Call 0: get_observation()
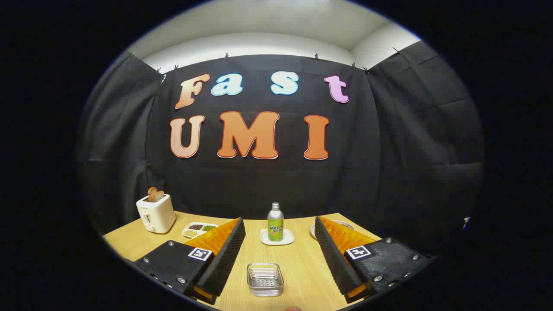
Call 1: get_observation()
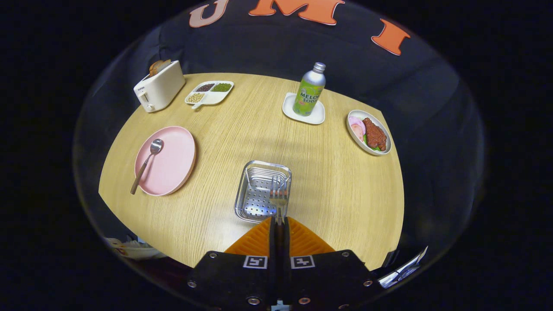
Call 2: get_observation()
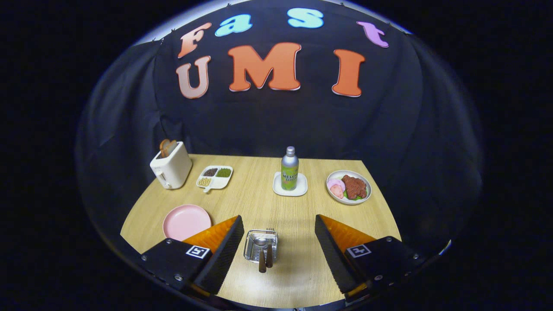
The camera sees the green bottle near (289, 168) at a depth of 470 mm.
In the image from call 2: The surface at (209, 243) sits 77 mm from the camera.
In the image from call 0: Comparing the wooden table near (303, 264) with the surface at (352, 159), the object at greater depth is the surface at (352, 159).
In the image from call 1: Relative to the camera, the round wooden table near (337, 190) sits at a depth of 317 mm.
